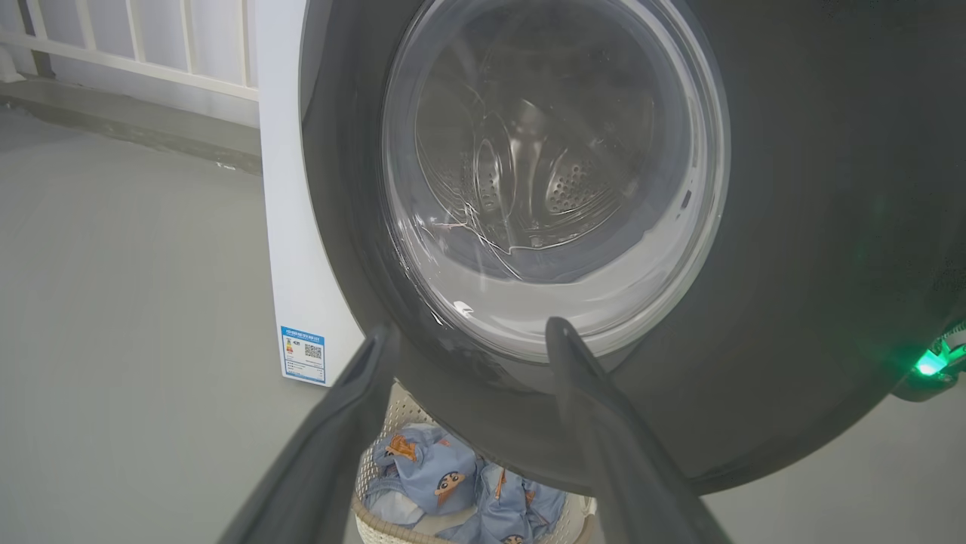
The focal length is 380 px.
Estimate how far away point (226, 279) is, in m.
0.80
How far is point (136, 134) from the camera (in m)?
1.23
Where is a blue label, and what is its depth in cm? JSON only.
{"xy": [303, 354], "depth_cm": 57.8}
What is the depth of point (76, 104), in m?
1.23
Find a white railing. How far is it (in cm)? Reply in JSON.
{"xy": [136, 61], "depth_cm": 117.8}
